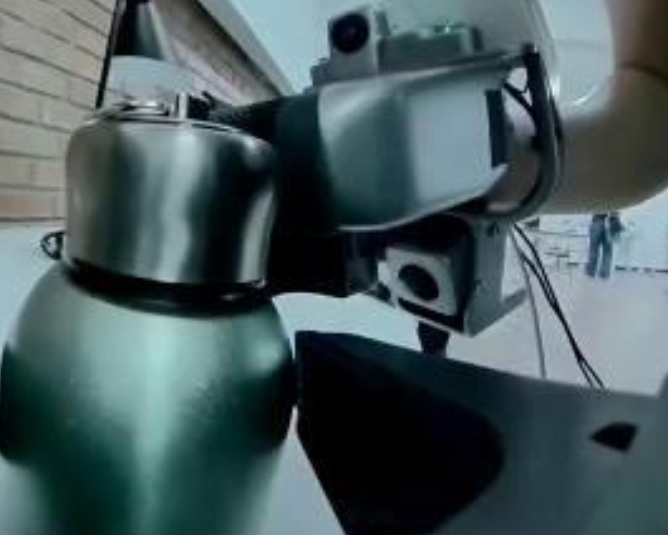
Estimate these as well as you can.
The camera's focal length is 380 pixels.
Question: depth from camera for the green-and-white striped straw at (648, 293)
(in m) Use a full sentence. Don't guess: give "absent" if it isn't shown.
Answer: absent

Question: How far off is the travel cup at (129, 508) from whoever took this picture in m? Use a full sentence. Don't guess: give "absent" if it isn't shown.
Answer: The travel cup at (129, 508) is at a depth of 0.08 m.

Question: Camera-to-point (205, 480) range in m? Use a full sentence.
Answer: Point (205, 480) sits 0.08 m from the camera.

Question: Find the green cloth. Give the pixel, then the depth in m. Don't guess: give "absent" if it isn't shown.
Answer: absent

